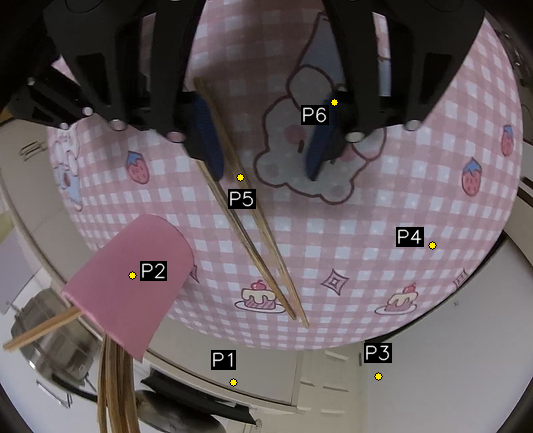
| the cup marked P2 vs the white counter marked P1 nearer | cup |
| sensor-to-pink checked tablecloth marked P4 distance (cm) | 13.2 |
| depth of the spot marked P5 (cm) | 13.5 |
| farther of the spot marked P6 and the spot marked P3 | spot marked P3 |
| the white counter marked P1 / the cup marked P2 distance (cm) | 36.0 |
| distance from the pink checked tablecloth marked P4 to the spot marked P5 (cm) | 16.6 |
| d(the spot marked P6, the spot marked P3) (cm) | 163.8 |
